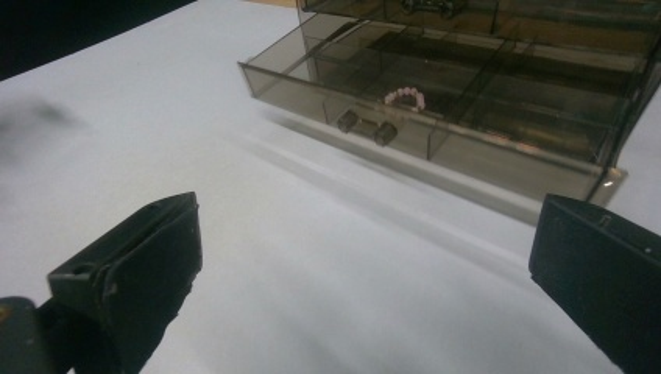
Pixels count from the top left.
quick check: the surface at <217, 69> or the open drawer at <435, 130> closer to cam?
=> The open drawer at <435, 130>
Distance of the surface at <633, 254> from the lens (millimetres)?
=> 63 millimetres
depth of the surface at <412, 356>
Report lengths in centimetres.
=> 14.7 centimetres
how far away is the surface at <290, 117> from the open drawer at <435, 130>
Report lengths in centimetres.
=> 15.7 centimetres
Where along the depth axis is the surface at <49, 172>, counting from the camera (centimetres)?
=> 28.3 centimetres
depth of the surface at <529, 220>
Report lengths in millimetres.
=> 189 millimetres
